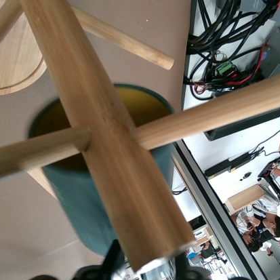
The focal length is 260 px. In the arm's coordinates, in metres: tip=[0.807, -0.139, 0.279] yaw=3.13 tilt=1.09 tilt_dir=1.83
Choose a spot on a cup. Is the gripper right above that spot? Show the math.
Cup: pixel (75, 196)
Spot straight below the gripper: (29, 13)
Error right in the picture ≈ -0.018 m, after correcting for the viewing angle (in raw pixels, the point is right of the landing spot)
Error up in the picture ≈ 0.047 m, after correcting for the viewing angle (in raw pixels, the point is below the landing spot)
Picture right, in the arm's axes = (cos(yaw), sin(yaw)) = (cos(3.13), sin(3.13)) = (-1.000, 0.012)
Picture up, in the arm's axes = (-sin(yaw), cos(yaw)) = (-0.012, -1.000)
Move = error right × picture right + error up × picture up = -0.018 × (-1.000, 0.012) + 0.047 × (-0.012, -1.000) = (0.017, -0.047) m
New position = tip + move = (0.807, -0.139) + (0.017, -0.047) = (0.824, -0.186) m
Length of the move = √(0.017² + (-0.047)²) = 0.050 m
Lined up (within 0.02 m)? 0.050 ≥ 0.02, so no
